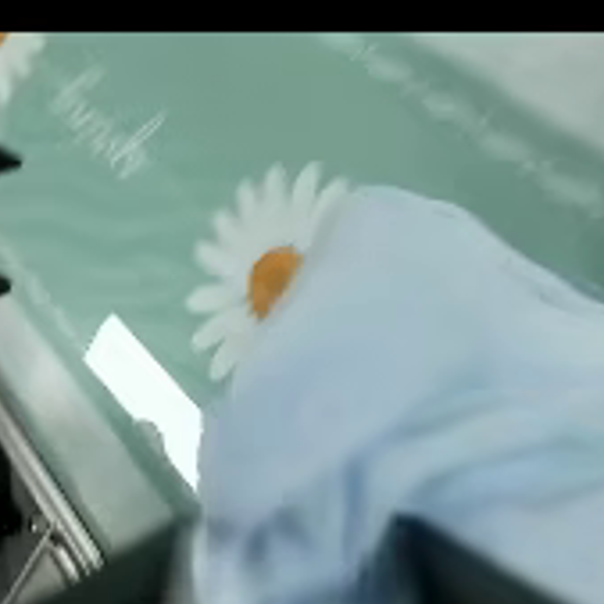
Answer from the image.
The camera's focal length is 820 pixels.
the surface at (584, 230) distance from viewpoint: 31.9 cm
foreground pick, the surface at (448, 87) vs the surface at (91, 434): the surface at (448, 87)
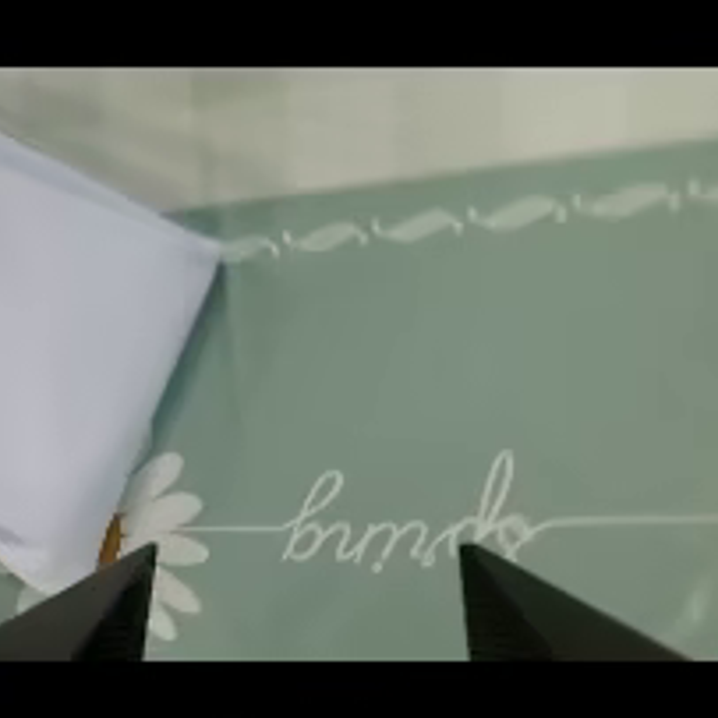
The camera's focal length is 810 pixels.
the surface at (603, 443) distance from viewpoint: 29.7 cm
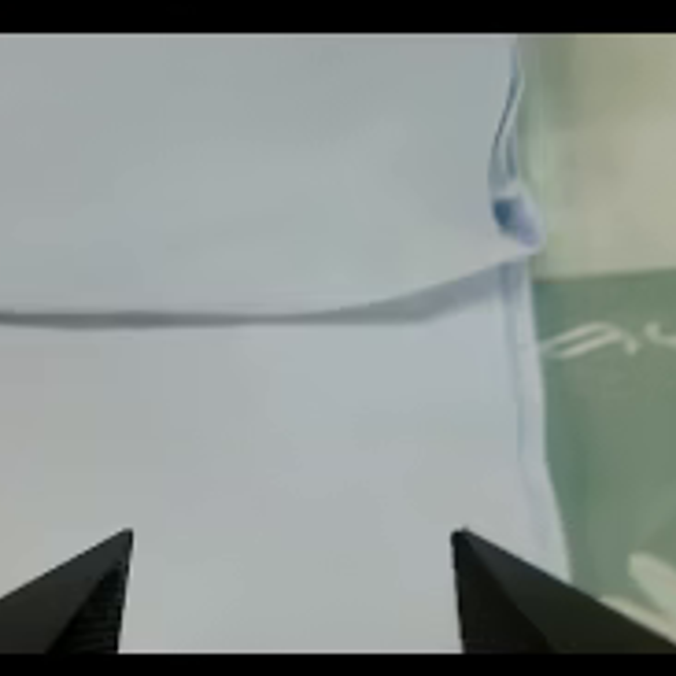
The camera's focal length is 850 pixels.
the surface at (378, 585) distance from viewpoint: 31.4 cm
